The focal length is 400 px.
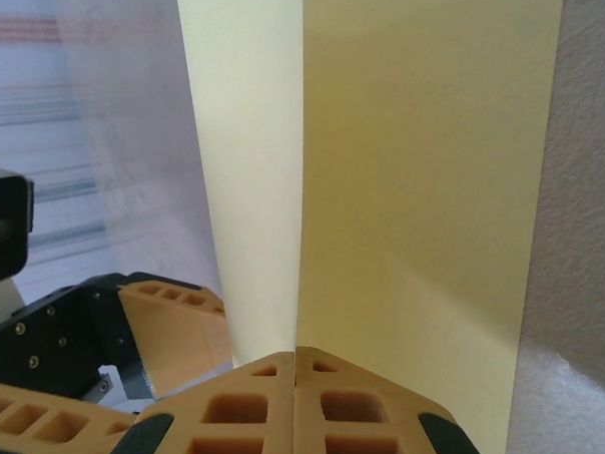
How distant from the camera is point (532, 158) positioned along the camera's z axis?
0.078 m

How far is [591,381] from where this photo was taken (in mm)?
80

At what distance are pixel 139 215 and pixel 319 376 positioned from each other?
350 millimetres

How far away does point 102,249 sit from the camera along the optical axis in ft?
2.072

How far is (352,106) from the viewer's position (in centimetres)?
11.3

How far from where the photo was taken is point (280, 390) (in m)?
0.071

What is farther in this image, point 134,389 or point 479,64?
point 134,389

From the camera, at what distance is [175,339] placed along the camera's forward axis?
0.182 m

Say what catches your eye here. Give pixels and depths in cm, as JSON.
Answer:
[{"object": "sheet", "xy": [417, 187], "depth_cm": 10.3}]

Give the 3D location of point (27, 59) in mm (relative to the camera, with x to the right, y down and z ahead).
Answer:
(-366, -223, 513)

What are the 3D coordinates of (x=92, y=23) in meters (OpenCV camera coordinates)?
(-0.188, -0.183, 0.346)

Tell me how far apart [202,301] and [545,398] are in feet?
0.466

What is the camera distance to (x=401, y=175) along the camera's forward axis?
0.105m

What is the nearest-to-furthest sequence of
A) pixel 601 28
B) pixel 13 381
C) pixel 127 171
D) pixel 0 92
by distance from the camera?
pixel 601 28 < pixel 13 381 < pixel 127 171 < pixel 0 92

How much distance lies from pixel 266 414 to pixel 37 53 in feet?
2.059

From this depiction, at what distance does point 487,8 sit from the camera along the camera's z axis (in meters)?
0.078

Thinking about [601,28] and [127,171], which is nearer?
[601,28]

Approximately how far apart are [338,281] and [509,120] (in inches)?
3.06
